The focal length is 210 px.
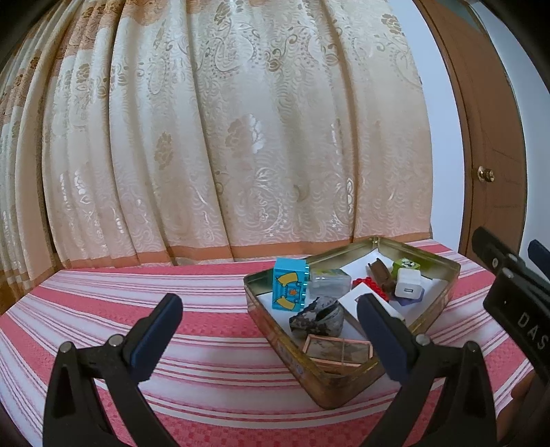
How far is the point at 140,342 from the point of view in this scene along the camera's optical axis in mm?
63

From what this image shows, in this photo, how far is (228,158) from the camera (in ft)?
1.303

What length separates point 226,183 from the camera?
1.371 feet

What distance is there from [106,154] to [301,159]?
0.446 m

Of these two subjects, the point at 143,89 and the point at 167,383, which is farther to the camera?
the point at 143,89

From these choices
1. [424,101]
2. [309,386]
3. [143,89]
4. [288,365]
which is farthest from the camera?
[143,89]

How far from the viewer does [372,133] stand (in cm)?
35.5

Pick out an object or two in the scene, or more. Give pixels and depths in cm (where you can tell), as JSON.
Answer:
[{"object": "white charger", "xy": [407, 283], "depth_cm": 22.3}, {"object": "gold metal tin", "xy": [343, 384], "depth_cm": 11.6}, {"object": "green block", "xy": [406, 265]}, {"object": "cream patterned curtain", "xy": [223, 137], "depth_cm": 38.3}, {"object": "dark stone", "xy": [317, 317], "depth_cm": 20.3}, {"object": "blue toy block", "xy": [288, 289], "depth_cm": 25.3}]

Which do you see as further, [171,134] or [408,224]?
[408,224]

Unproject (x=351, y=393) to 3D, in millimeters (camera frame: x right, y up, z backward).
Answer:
(68, -130, -127)

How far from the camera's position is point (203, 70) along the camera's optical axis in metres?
0.363

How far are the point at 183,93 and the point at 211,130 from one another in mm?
106

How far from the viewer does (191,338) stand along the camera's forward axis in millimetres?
232

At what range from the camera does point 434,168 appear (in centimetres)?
46.3

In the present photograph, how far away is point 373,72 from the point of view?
313mm

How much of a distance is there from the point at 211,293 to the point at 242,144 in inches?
11.09

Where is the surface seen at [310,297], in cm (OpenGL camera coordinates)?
(6.1, -9.0, -29.1)

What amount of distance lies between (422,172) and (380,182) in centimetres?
13.8
